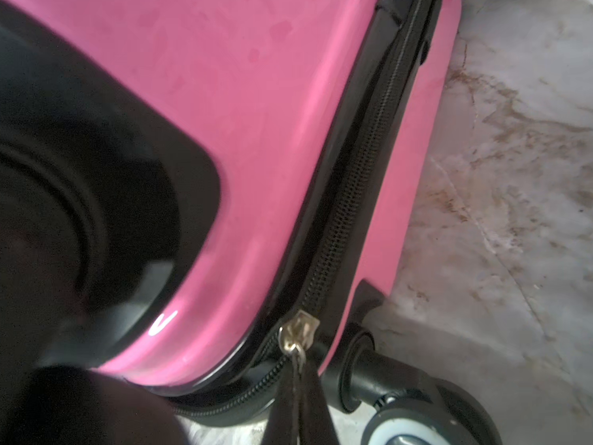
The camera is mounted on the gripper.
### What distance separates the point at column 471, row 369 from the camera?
I'd say 151 mm.

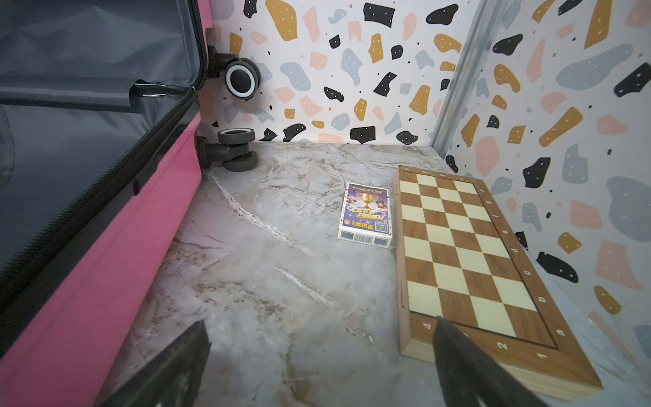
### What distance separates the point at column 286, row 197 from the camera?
I'd say 317 mm.

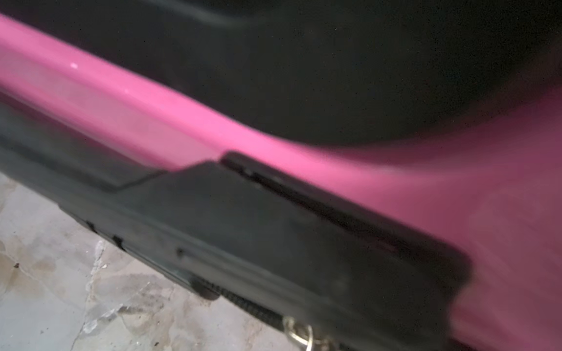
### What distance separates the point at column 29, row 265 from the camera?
I'd say 230 mm.

